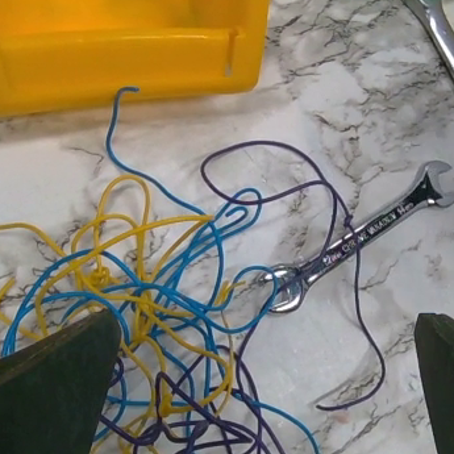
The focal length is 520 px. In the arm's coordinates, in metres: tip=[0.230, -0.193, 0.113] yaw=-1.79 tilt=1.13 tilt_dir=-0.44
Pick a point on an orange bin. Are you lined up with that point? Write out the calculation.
Orange bin: pixel (178, 19)
Spot straight below the gripper: (200, 342)
Error right in the picture ≈ -0.014 m
Error up in the picture ≈ 0.161 m
Picture right, in the arm's axes = (cos(yaw), sin(yaw)) = (cos(-1.79), sin(-1.79)) = (-0.217, -0.976)
Picture up, in the arm's axes = (-sin(yaw), cos(yaw)) = (0.976, -0.217)
Move = error right × picture right + error up × picture up = -0.014 × (-0.217, -0.976) + 0.161 × (0.976, -0.217) = (0.160, -0.021) m
New position = tip + move = (0.230, -0.193) + (0.160, -0.021) = (0.390, -0.214) m
Distance to move = √(0.160² + (-0.021)²) = 0.161 m
Lined up (within 0.02 m)? 0.161 ≥ 0.02, so no
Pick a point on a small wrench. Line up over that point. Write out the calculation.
Small wrench: pixel (298, 277)
Spot straight below the gripper: (200, 342)
Error right in the picture ≈ 0.055 m
Error up in the picture ≈ 0.036 m
Picture right, in the arm's axes = (cos(yaw), sin(yaw)) = (cos(-1.79), sin(-1.79)) = (-0.217, -0.976)
Picture up, in the arm's axes = (-sin(yaw), cos(yaw)) = (0.976, -0.217)
Move = error right × picture right + error up × picture up = 0.055 × (-0.217, -0.976) + 0.036 × (0.976, -0.217) = (0.023, -0.061) m
New position = tip + move = (0.230, -0.193) + (0.023, -0.061) = (0.253, -0.254) m
Distance to move = √(0.023² + (-0.061)²) = 0.065 m
Lined up already (within 0.02 m)? 0.065 ≥ 0.02, so no
